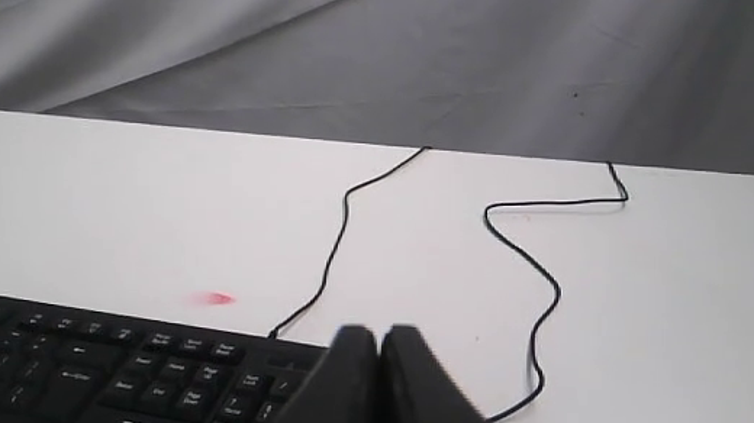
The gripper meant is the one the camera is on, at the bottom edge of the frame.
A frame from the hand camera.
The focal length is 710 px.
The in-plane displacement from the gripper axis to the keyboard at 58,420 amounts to 0.15 m to the left and 0.14 m down.
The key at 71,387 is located 0.29 m from the end effector's fingertips.
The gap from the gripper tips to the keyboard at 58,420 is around 0.27 m.
